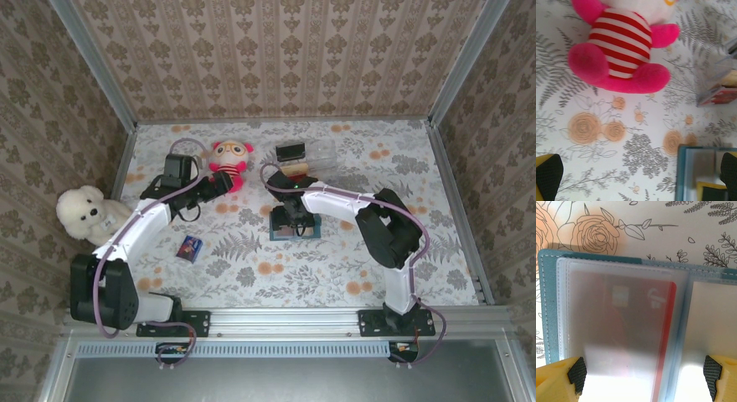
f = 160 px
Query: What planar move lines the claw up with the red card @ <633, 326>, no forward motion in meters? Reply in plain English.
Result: 0.006 meters to the left and 0.022 meters up, then it's aligned.
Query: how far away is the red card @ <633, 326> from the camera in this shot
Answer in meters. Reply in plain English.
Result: I'd estimate 0.088 meters.
